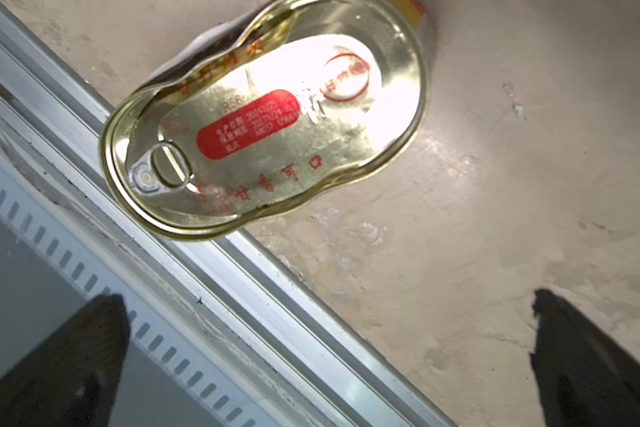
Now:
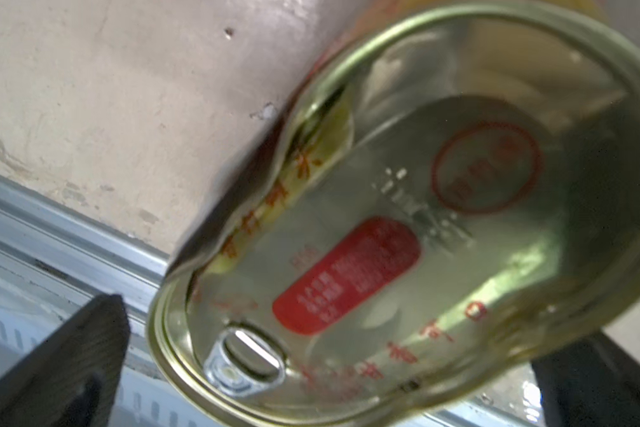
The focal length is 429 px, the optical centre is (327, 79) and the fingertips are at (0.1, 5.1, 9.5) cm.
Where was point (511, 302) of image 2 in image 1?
[335, 163]
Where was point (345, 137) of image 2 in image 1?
[282, 40]
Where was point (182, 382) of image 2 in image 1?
[110, 177]
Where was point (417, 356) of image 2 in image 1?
[274, 187]
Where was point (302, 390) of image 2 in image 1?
[192, 200]
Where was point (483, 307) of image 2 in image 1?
[320, 161]
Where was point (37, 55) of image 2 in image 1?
out of view
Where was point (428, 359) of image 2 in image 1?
[279, 191]
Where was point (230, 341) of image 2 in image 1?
[156, 154]
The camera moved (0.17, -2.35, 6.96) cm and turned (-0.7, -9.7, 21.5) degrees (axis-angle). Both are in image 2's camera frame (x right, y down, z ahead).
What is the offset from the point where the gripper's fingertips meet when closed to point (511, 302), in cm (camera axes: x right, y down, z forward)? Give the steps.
Match in image 1: (335, 163)
Lens distortion: small
Without the rotation = (335, 163) rotated by (0.7, 9.7, -21.5) degrees = (437, 137)
Disparity in y = 137 - 302 = -165 px
Pixels from centre = 137 - 79 = 58 px
Depth = (focal length · move down - pixels from centre · move ahead) / disparity = (429 · (-2.35) - 58 · 6.96) / (-165) = (-1008.15 - 403.68) / (-165) = -1411.83 / (-165) = 8.6 cm
Right of the camera ≈ 3.7 cm
Down from the camera ≈ 4.1 cm
Offset = (right, down, depth) - fingertips = (3.7, 4.1, 8.6) - (0.1, 5.1, 9.5) = (3.6, -1.0, -0.9) cm
Would the fingertips close on that exact spot? maybe
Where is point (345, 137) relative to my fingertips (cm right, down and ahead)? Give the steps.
Match in image 1: (282, 40)
Lens distortion: small, but non-square pixels can throw off triangulation
Estimated depth ≈ 7.8 cm
Right of the camera = (x - centre x) · depth / focal length = (345 - 327) · 7.8 / 429 = 0.3 cm
Down from the camera = (y - centre y) · depth / focal length = (137 - 79) · 7.8 / 429 = 1.1 cm
Offset = (right, down, depth) - fingertips = (0.3, 1.1, 7.8) - (0.1, 5.1, 9.5) = (0.2, -4.0, -1.7) cm
Would the fingertips close on that exact spot? no
